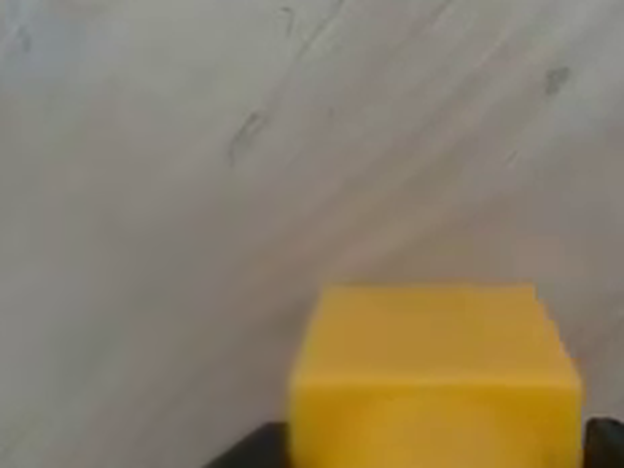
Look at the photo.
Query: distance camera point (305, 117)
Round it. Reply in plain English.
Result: In this image, the depth of point (305, 117) is roughly 12 centimetres.
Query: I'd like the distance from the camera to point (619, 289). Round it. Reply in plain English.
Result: The camera sees point (619, 289) at a depth of 12 centimetres.
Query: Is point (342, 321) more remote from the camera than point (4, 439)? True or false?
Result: false
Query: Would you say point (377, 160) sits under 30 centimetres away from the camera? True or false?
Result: true
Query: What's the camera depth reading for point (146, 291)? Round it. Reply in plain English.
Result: Point (146, 291) lies at roughly 13 centimetres from the camera.
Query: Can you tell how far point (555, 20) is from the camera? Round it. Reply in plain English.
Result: Point (555, 20) is at a depth of 12 centimetres.
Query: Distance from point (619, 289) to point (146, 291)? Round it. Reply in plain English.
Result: The segment joining point (146, 291) and point (619, 289) has a length of 7 centimetres.
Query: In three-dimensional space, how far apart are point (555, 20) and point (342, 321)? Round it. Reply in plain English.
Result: Going straight from point (555, 20) to point (342, 321) covers 5 centimetres.
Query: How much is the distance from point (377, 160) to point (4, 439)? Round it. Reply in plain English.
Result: From point (377, 160) to point (4, 439) it is 8 centimetres.
